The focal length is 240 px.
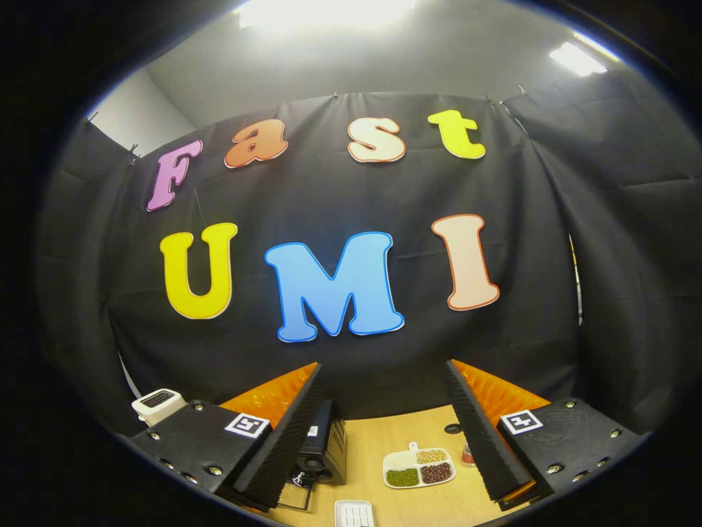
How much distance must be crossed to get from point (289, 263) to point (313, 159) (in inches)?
13.84

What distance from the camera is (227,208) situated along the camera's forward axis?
1.972 feet

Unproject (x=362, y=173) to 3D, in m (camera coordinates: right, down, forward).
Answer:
(0.027, -0.295, 0.626)

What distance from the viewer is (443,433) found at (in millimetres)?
421

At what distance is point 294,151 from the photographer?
0.631 m

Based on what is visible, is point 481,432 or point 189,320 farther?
point 189,320

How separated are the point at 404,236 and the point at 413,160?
0.282 meters

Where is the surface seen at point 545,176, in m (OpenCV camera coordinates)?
(0.647, -0.349, 0.533)

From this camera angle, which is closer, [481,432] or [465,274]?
[481,432]

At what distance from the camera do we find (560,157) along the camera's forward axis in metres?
0.458

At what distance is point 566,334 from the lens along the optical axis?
49.2cm

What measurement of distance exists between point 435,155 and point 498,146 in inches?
10.84

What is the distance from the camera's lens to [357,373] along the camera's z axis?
568mm

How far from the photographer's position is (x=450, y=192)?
2.013 ft

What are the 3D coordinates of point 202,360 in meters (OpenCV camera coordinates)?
(-0.479, 0.333, 0.559)

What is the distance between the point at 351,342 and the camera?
0.575 m

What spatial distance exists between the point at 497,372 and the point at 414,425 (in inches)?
12.65

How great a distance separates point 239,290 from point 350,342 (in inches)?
13.31

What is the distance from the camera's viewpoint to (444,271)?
0.588 m

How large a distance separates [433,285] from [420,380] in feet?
1.041

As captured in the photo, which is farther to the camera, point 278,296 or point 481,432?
point 278,296
